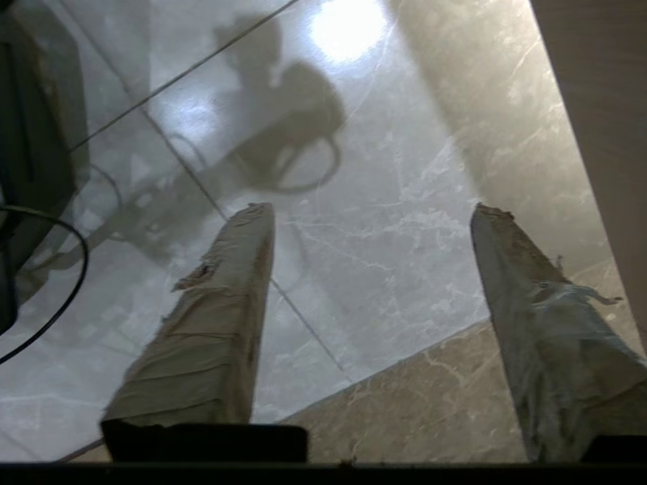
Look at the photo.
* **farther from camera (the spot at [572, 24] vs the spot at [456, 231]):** The spot at [456, 231]
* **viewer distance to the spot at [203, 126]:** 22 inches
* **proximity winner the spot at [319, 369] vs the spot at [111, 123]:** The spot at [111, 123]
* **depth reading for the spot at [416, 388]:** 27 inches
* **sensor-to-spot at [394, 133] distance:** 22 inches
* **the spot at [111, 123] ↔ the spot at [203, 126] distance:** 4 inches
